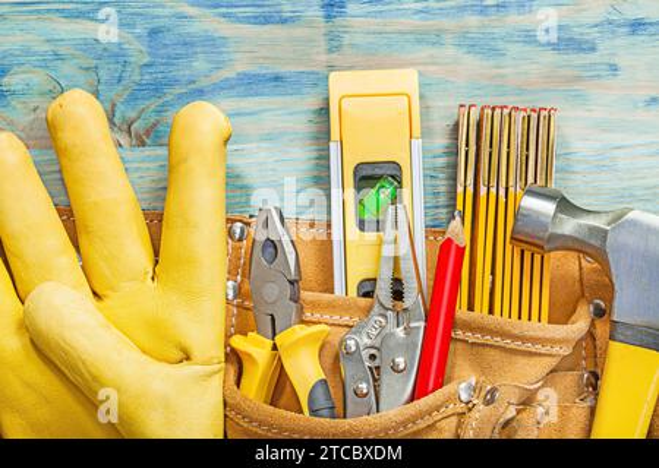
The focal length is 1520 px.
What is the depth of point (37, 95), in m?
0.750
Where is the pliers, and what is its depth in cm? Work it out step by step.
Position in the image: (280, 323)
Edges: (262, 208), (306, 414)
Span in the image = sqrt((306 - 262)^2 + (414 - 208)^2) = 211 px
Actual span: about 9.9 cm
Depth = focal length * actual span / span in the image = 1520 * 9.9 / 211 = 71.3 cm
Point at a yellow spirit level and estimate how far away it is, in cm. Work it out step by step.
Position in the image: (374, 167)
Edges: (365, 296), (380, 70)
Span in the image = sqrt((380 - 365)^2 + (296 - 70)^2) = 226 px
Actual span: about 10.8 cm
Depth = focal length * actual span / span in the image = 1520 * 10.8 / 226 = 72.6 cm
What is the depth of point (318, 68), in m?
0.742
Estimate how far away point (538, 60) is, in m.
0.737
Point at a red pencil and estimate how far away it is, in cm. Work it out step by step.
Position in the image: (441, 310)
Edges: (425, 395), (459, 212)
Span in the image = sqrt((459 - 425)^2 + (395 - 212)^2) = 186 px
Actual span: about 8.6 cm
Depth = focal length * actual span / span in the image = 1520 * 8.6 / 186 = 70.3 cm
